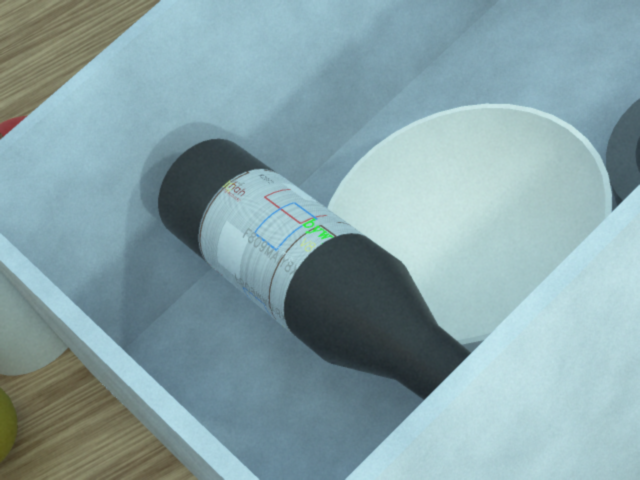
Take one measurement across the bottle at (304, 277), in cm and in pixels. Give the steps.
True size ≈ 5.9 cm
Endpoints: (272, 317), (349, 224)
Size in pixels = √((349 - 272)² + (317 - 224)²) = 121 px
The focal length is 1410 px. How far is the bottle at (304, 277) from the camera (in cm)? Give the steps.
Depth = focal length · true size / size in pixels = 1410 · 5.9 / 121 = 68.8 cm
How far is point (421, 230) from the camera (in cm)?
79.1
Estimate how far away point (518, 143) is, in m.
0.772
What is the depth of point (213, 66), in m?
0.769
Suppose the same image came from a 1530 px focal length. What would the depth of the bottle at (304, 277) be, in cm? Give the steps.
Depth = focal length · true size / size in pixels = 1530 · 5.9 / 121 = 74.6 cm
